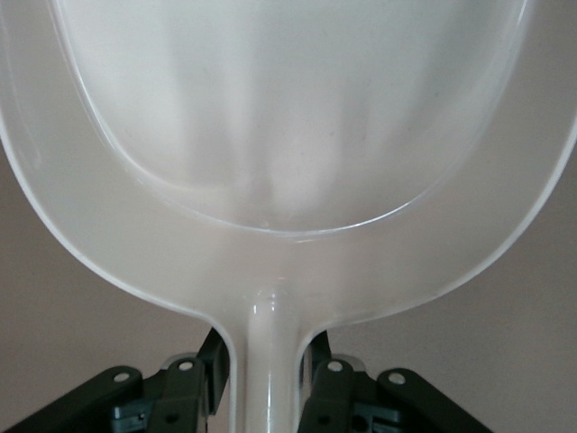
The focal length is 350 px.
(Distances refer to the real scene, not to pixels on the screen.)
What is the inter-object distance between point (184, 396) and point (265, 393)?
0.040 m

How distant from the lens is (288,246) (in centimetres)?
17.1

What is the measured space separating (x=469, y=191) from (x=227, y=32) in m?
0.126

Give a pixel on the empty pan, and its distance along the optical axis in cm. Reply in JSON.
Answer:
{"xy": [288, 135], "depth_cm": 16.7}

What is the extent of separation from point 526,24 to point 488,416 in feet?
0.743

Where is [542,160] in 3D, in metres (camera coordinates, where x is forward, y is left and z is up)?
(0.128, -0.093, 0.022)

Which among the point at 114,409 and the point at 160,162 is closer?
the point at 114,409

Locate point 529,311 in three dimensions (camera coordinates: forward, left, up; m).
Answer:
(0.203, -0.140, -0.054)

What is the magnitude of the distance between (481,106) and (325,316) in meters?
0.113

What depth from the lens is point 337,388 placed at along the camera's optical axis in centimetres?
10.3

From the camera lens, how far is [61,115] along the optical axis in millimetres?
143

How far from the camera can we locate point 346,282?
15.1cm

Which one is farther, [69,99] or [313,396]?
[69,99]

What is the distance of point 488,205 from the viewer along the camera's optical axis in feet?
0.458

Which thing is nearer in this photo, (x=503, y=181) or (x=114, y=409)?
(x=114, y=409)

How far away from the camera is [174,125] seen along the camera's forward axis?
16.6 cm

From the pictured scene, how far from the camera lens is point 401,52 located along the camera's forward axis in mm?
152

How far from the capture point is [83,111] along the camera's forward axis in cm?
15.4
